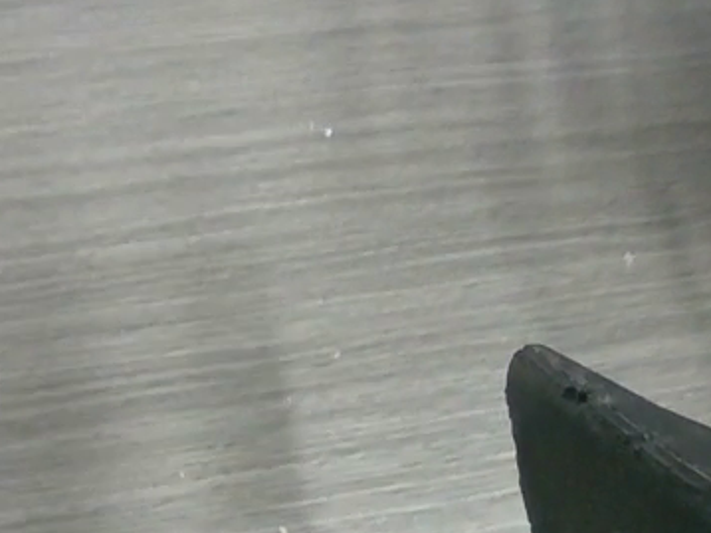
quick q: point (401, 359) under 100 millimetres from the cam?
no
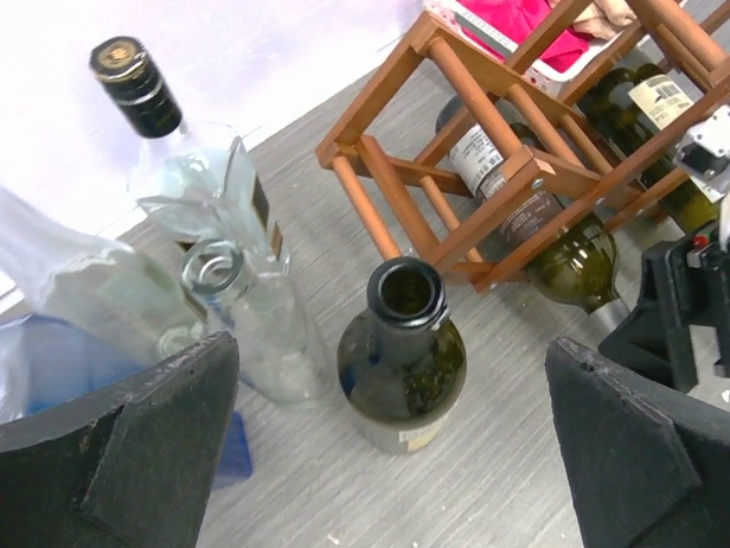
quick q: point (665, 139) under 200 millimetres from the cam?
no
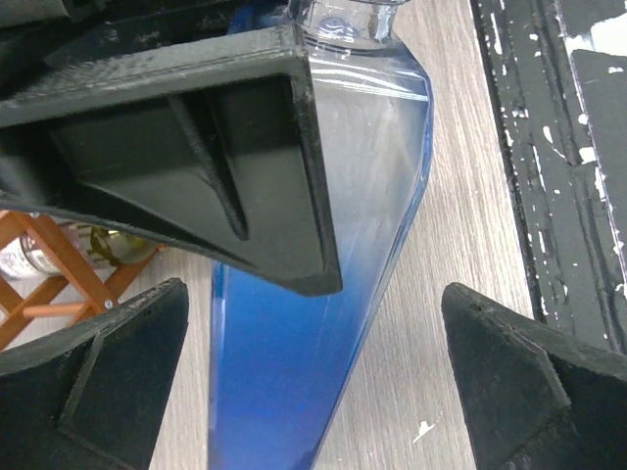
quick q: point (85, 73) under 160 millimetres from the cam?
yes
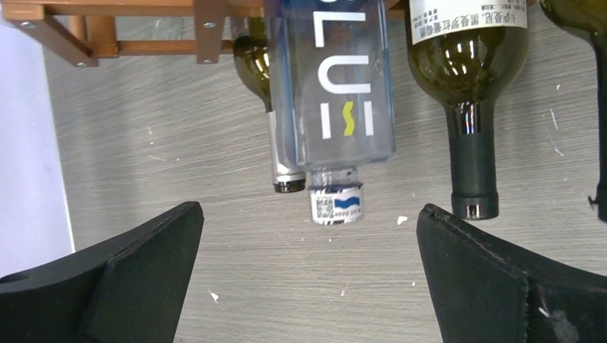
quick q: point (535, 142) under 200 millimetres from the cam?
no
